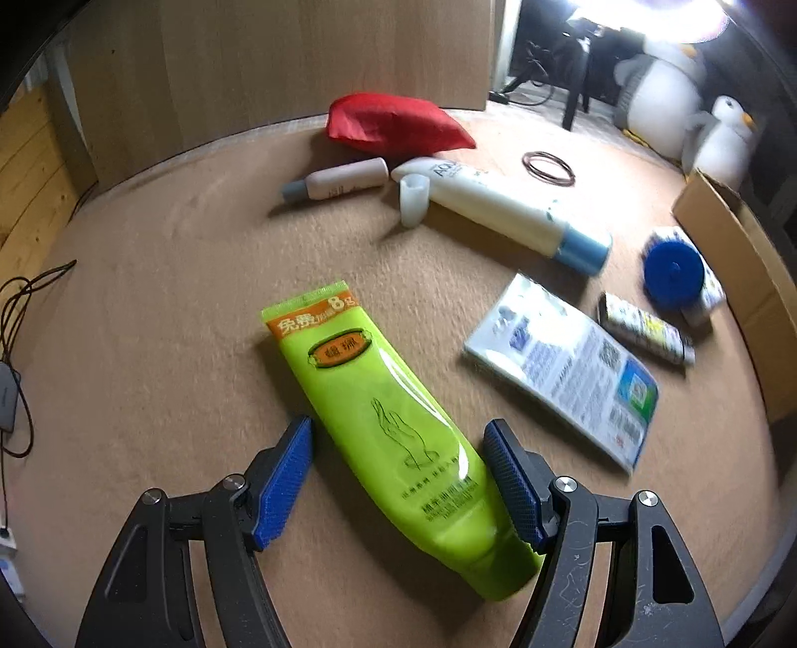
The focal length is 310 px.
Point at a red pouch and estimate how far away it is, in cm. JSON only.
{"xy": [394, 125], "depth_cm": 17.4}
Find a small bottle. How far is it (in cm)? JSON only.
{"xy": [339, 182], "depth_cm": 17.9}
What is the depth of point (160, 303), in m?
0.151
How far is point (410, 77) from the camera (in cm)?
25.2
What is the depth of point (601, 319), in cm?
14.4
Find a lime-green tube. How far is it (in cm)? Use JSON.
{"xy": [384, 424], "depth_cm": 10.7}
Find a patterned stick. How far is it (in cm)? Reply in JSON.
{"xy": [643, 329], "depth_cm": 13.4}
